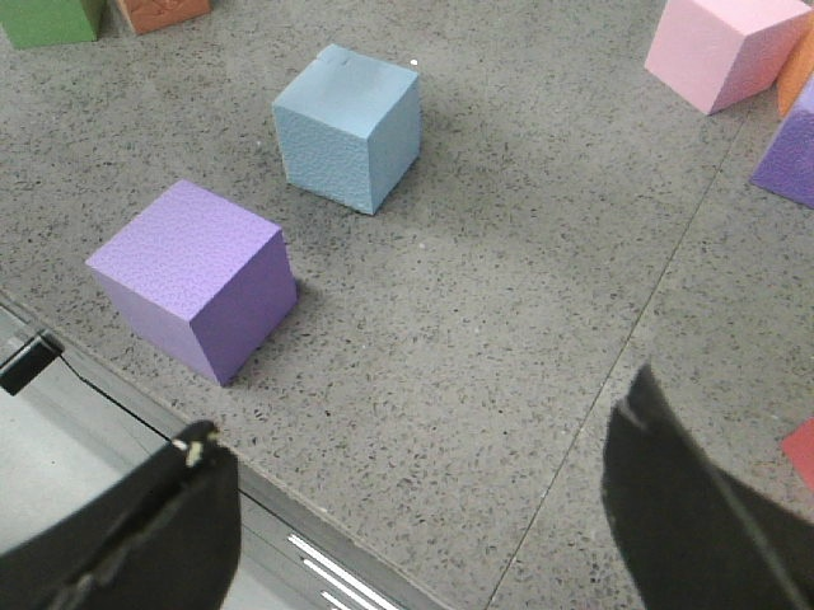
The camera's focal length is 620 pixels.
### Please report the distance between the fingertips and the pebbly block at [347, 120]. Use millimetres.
244

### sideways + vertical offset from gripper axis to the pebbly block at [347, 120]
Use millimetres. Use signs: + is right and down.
-34, -39

